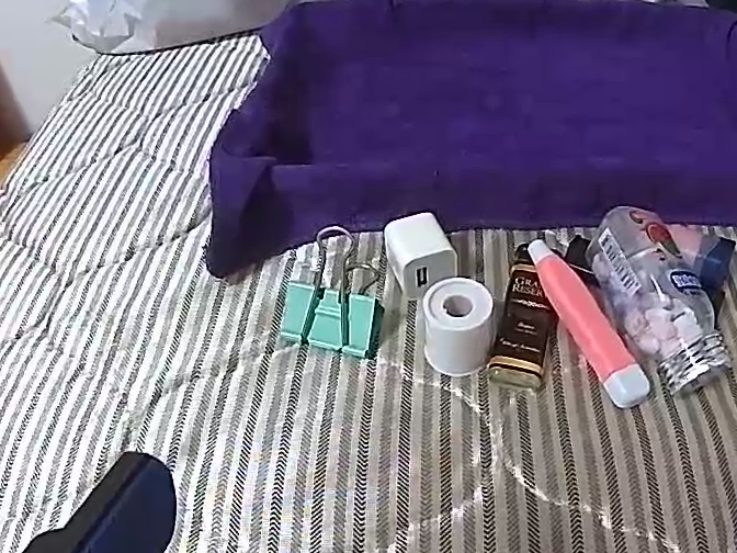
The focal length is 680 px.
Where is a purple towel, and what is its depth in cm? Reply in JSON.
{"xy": [525, 117], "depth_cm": 41.2}
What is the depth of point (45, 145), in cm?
41.0
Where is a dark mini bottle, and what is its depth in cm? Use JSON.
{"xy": [522, 323], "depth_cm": 29.3}
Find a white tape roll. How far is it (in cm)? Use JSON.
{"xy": [457, 325], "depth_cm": 26.9}
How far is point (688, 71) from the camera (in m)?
0.46
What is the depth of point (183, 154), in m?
0.40
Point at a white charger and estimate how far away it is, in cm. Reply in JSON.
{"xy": [421, 254], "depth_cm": 30.0}
